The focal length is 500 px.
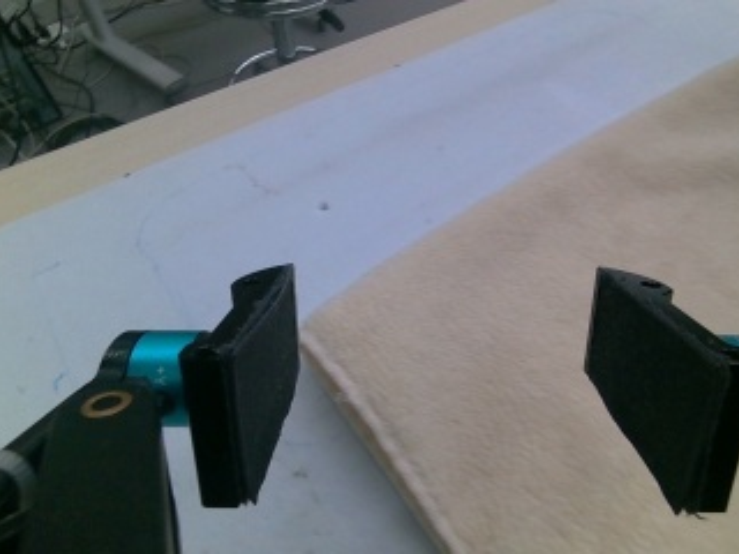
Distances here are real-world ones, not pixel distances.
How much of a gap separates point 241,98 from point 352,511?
0.292 m

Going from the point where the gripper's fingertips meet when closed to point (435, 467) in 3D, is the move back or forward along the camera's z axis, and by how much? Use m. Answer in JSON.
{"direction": "forward", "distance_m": 0.065}

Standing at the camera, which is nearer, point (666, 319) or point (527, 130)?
point (666, 319)

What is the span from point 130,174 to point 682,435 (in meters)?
0.310

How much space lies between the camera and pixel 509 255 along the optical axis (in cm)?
22.8

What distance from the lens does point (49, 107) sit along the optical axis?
4.595ft

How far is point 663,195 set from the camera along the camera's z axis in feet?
0.827

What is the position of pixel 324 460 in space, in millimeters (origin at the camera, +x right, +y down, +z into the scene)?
(-17, 72, 196)

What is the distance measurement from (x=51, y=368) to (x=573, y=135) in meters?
0.310

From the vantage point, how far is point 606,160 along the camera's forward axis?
0.263 m

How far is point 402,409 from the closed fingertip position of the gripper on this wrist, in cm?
8.4

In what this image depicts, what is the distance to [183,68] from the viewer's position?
1.543 metres

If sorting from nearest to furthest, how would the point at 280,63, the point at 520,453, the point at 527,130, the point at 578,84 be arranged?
the point at 520,453, the point at 527,130, the point at 578,84, the point at 280,63

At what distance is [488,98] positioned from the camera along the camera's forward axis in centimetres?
33.7

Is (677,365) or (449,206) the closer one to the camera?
(677,365)

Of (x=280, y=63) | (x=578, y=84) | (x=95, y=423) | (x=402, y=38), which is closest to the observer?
(x=95, y=423)

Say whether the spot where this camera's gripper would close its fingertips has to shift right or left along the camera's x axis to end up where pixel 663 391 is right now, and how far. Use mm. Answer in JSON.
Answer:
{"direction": "right", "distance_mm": 31}

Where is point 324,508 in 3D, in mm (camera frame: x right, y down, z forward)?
(-16, 86, 185)

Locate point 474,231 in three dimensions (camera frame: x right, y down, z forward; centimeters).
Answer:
(5.0, -2.1, 23.3)

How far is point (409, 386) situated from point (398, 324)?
2.6cm

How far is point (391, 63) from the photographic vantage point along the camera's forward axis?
373 mm

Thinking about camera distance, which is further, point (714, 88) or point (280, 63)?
point (280, 63)

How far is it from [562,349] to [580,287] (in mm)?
35

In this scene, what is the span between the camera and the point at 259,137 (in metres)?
0.319

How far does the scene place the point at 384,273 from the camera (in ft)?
0.707

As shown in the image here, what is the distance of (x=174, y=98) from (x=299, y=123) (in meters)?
1.296

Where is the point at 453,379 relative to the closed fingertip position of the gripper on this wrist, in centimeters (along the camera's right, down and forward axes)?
(1.8, 3.3, 8.2)
